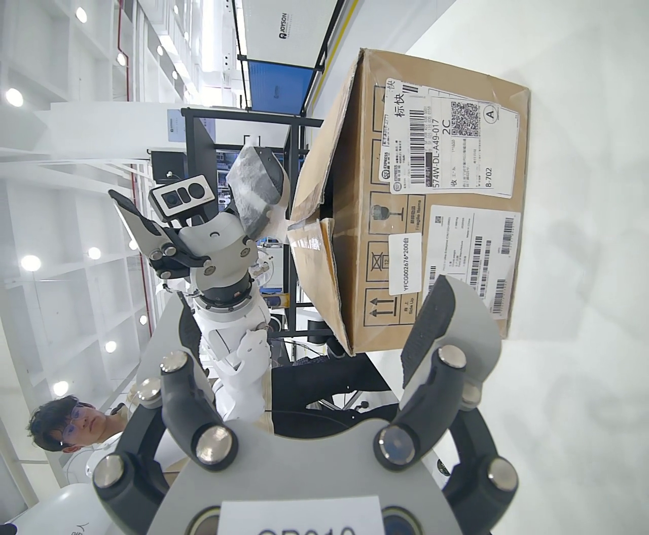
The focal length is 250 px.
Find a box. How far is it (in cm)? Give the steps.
Location: (446, 167)
Edge pixels: (389, 348), (427, 60)
Span in the image = √((427 − 389)² + (348 − 60)²) = 290 px
Real span ≈ 24.0 cm
Depth = focal length × real span / span in the image = 250 × 24.0 / 290 = 20.7 cm
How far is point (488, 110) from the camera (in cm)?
19.8
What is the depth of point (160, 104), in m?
3.375
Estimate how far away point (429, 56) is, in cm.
33.5
